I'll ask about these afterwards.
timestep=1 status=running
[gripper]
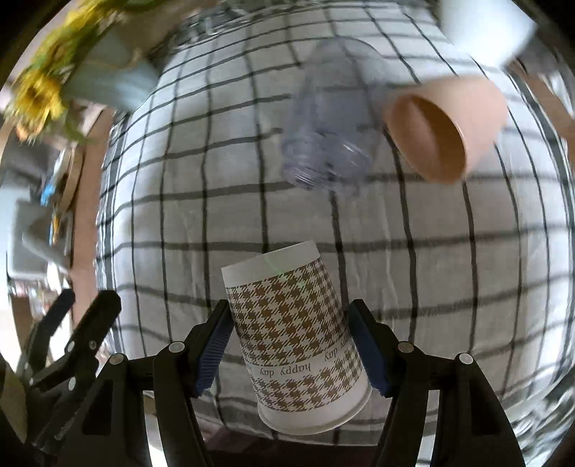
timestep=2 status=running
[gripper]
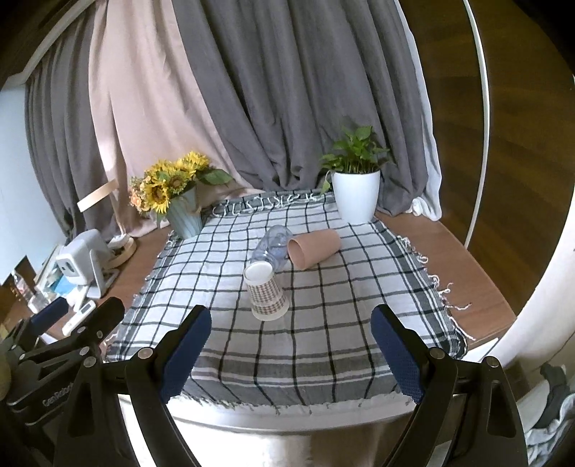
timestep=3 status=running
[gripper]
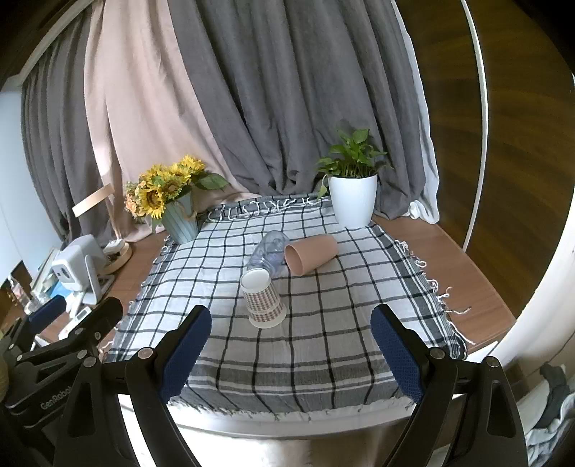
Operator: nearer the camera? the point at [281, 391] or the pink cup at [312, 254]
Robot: The point at [281, 391].
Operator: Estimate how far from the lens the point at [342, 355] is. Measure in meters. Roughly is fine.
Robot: 0.31 m.
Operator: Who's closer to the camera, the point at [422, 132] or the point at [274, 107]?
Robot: The point at [422, 132].
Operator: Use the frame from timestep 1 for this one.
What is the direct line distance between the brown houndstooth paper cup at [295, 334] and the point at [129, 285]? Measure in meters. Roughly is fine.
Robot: 0.25 m.
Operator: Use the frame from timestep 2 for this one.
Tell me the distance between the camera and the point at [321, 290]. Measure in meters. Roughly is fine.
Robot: 0.44 m.
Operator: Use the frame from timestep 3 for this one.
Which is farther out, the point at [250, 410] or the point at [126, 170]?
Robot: The point at [126, 170].
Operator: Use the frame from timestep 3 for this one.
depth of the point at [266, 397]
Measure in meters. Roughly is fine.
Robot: 0.29 m.
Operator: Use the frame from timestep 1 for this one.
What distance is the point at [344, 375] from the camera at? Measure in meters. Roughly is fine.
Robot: 0.09 m.
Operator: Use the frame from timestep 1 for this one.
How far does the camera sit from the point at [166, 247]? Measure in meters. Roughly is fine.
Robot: 0.21 m.
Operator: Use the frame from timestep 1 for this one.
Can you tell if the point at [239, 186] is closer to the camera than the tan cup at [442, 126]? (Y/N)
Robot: N.
